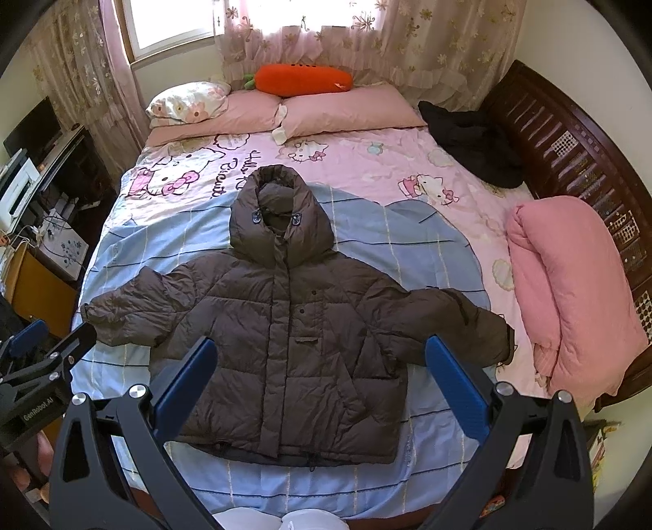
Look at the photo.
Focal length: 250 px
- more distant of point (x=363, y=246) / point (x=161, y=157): Point (x=161, y=157)
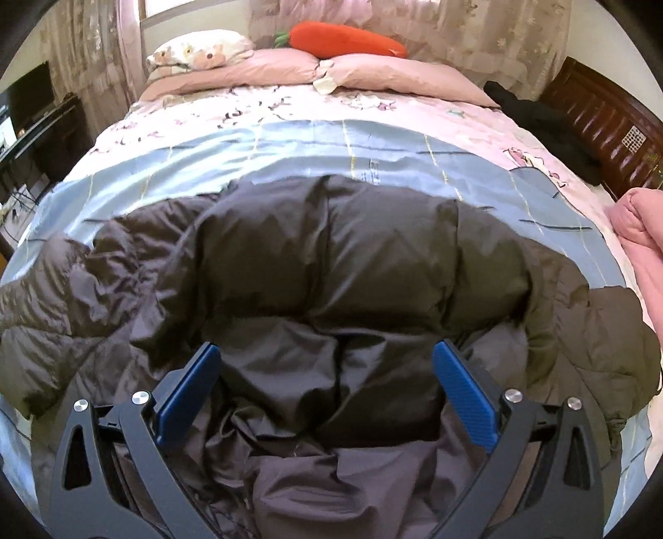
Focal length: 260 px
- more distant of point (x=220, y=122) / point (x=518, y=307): Point (x=220, y=122)
